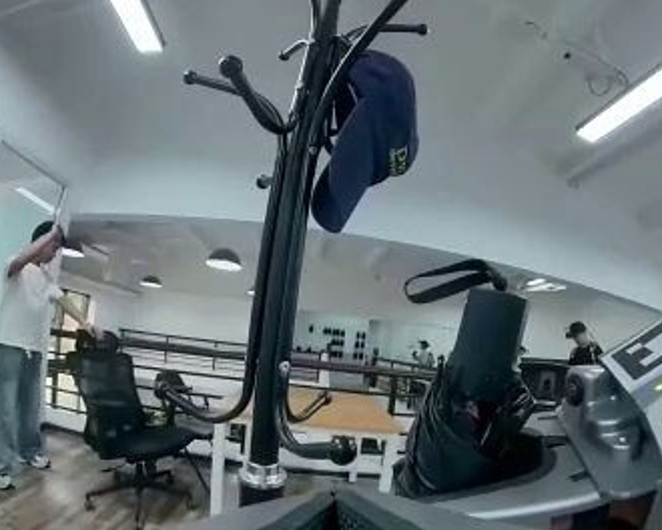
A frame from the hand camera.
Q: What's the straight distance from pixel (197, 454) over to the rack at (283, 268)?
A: 260 centimetres
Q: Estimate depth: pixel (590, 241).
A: 313 centimetres
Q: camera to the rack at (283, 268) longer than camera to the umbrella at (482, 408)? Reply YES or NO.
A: YES
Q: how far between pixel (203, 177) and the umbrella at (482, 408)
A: 315 centimetres
